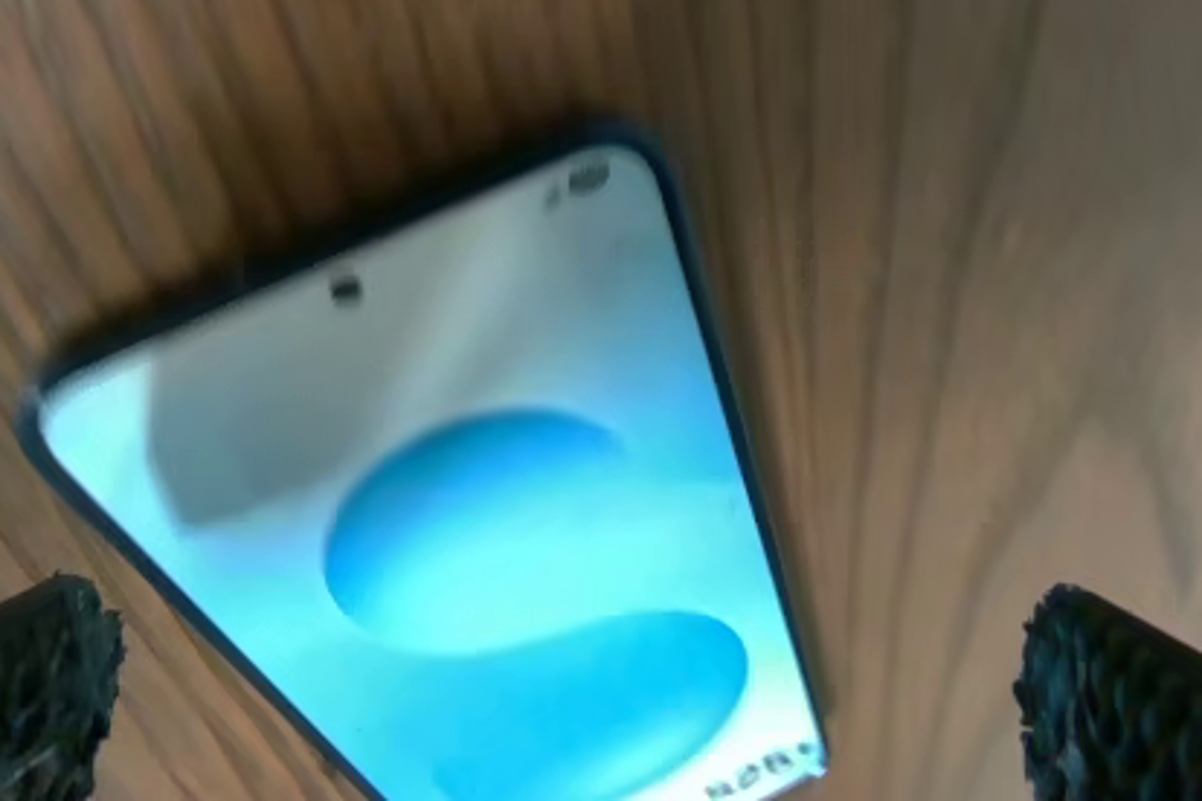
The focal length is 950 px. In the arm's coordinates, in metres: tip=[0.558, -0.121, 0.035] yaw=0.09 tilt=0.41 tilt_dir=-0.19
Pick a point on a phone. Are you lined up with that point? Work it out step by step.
Phone: at (399, 451)
Where the gripper would land: (486, 470)
Offset right in the picture ≈ -0.010 m
Offset up in the picture ≈ 0.006 m
Picture right, in the arm's axes = (cos(yaw), sin(yaw)) = (cos(0.09), sin(0.09)) = (0.996, 0.090)
Picture up, in the arm's axes = (-sin(yaw), cos(yaw)) = (-0.090, 0.996)
Move = offset right * picture right + offset up * picture up = -0.010 * (0.996, 0.090) + 0.006 * (-0.090, 0.996) = (-0.011, 0.005) m
Target = tip + move = (0.558, -0.121) + (-0.011, 0.005) = (0.547, -0.116) m
Length of the move = sqrt((-0.011)^2 + 0.005^2) = 0.012 m
Lined up (within 0.02 m)? 0.012 < 0.02, so yes
